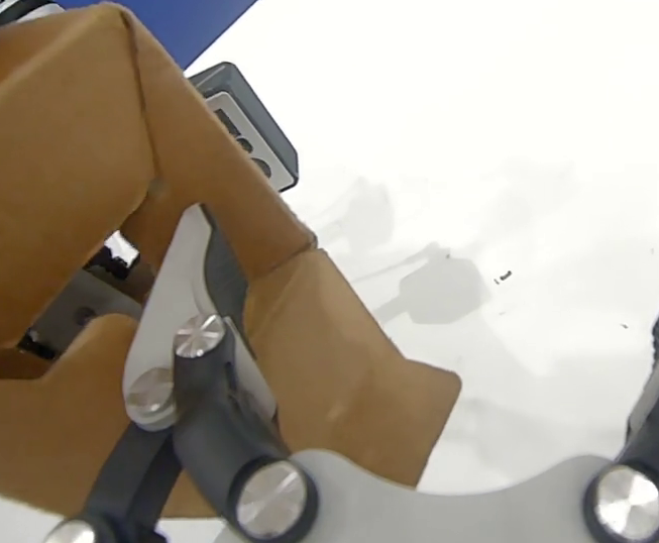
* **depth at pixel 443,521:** 6 cm.
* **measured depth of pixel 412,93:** 40 cm.
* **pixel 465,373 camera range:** 30 cm.
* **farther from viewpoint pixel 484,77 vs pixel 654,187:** Pixel 484,77.
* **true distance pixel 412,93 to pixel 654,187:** 21 cm.
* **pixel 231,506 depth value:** 7 cm.
